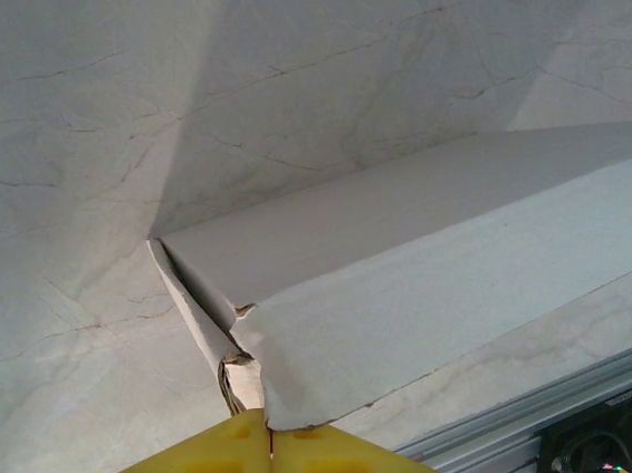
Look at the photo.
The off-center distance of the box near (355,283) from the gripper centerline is 0.02 meters to the right.
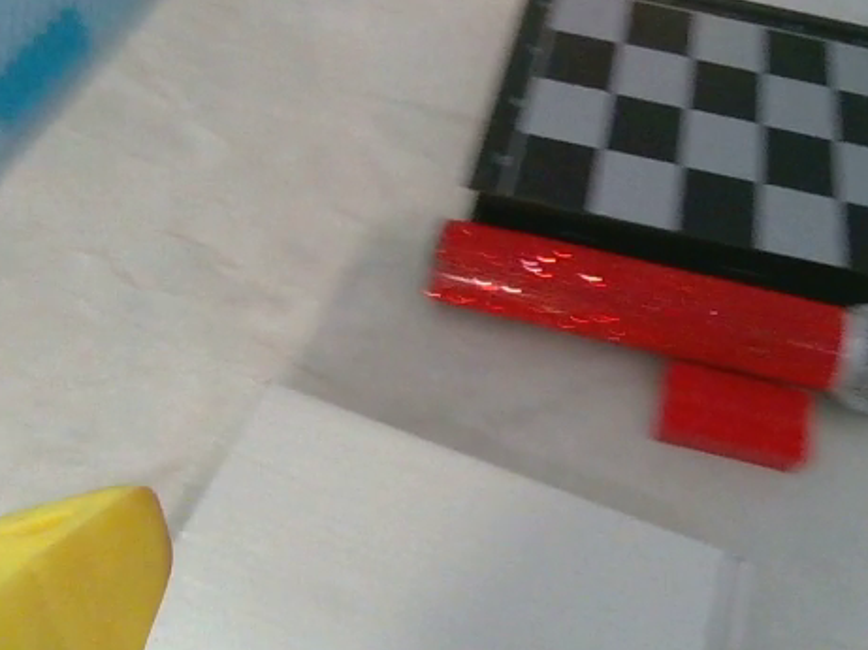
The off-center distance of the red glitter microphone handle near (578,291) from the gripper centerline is 0.02 meters to the right.
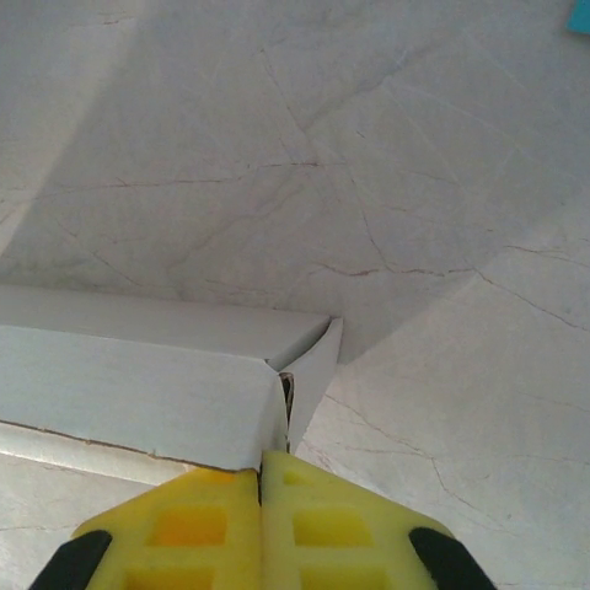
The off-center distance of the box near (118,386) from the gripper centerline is 0.03 meters to the left.
